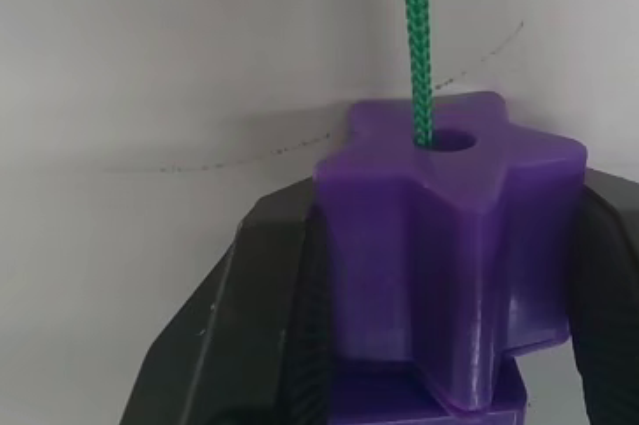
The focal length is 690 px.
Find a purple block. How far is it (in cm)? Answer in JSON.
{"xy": [446, 236], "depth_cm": 7.7}
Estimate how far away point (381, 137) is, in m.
0.088
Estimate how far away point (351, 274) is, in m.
0.086
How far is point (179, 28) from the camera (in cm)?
9.2
